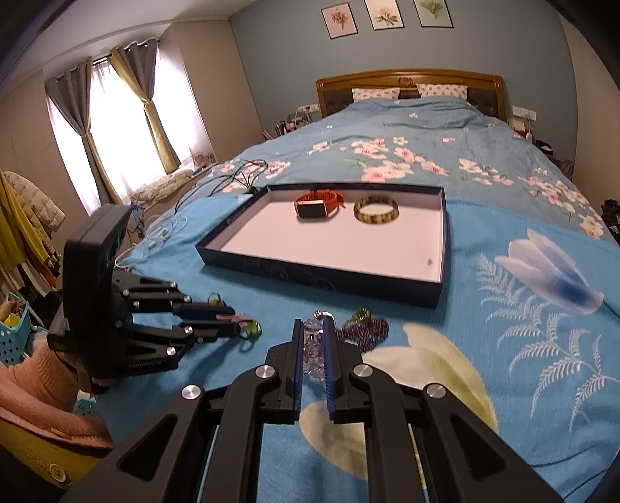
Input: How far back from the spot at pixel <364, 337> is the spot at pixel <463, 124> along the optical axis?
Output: roughly 92.6 cm
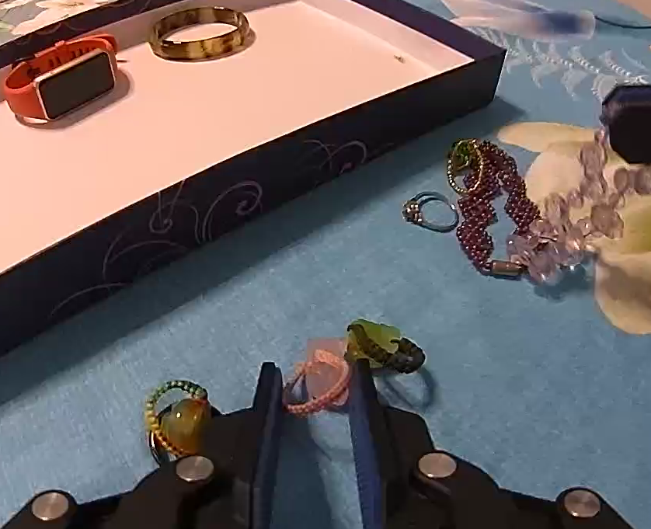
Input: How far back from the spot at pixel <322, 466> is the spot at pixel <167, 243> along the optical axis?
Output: roughly 3.0 cm
